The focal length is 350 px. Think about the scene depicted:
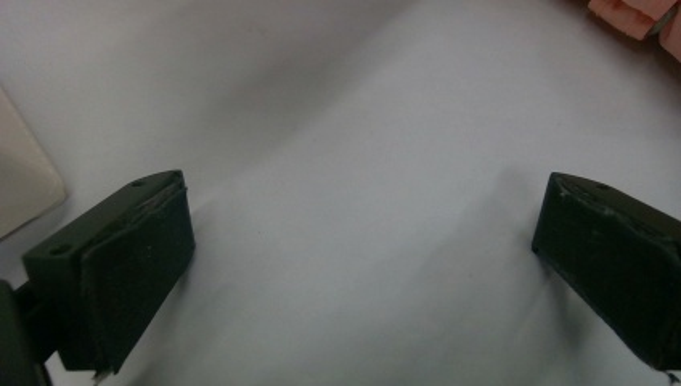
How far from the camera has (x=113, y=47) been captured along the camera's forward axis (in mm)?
123

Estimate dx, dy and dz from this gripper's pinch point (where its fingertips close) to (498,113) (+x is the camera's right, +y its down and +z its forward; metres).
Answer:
(0.043, -0.029, 0.005)

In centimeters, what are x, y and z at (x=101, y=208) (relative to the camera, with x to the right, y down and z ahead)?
(-4.5, 0.3, 6.6)

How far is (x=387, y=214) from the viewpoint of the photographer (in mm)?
102

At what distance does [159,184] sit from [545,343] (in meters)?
0.10

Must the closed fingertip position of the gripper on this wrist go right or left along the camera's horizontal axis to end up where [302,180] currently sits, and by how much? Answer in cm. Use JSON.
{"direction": "left", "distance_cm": 2.1}

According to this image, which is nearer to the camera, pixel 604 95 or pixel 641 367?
pixel 641 367

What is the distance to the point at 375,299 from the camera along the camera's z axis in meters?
0.09

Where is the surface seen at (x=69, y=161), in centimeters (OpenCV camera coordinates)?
(-8.2, -1.0, 10.5)

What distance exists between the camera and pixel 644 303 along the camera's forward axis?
6.0 centimetres

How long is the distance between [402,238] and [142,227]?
0.212ft

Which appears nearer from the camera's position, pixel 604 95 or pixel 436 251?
pixel 436 251

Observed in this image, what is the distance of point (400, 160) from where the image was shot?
109mm

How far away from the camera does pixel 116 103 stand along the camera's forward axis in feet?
0.37

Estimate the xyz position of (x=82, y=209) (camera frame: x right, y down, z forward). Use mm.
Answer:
(-73, 5, 98)

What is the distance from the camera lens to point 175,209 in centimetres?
7.7

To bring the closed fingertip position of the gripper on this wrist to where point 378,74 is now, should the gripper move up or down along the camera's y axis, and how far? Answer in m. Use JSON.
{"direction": "up", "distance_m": 0.043}

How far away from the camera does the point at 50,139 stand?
10.7 centimetres

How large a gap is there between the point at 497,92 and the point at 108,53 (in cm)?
13.7

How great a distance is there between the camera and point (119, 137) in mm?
108

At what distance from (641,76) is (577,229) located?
0.305 ft

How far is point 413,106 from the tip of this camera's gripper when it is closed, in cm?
3.5

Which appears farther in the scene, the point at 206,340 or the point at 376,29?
the point at 376,29

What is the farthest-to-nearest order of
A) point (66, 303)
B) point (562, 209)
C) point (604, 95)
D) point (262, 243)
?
point (604, 95), point (262, 243), point (562, 209), point (66, 303)

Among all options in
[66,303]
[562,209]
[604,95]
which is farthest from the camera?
[604,95]

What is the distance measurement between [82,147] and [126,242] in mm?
66

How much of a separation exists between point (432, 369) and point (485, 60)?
0.10m
